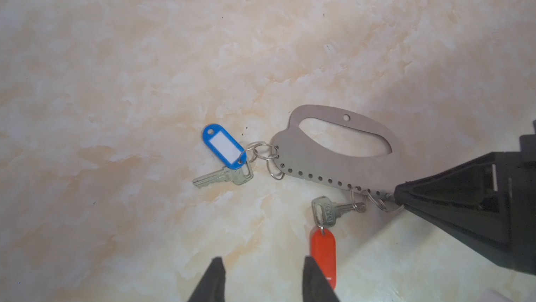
**Question:** If the image were rotated 180 degrees, which side of the blue-tagged key at pixel 218,140 would the red tag at pixel 323,244 be on, left or right?
**Answer:** left

**Question:** Working rightmost-first in the camera view, which should be grasped before the other, the red tag at pixel 323,244 or the blue-tagged key at pixel 218,140?
**Answer:** the red tag

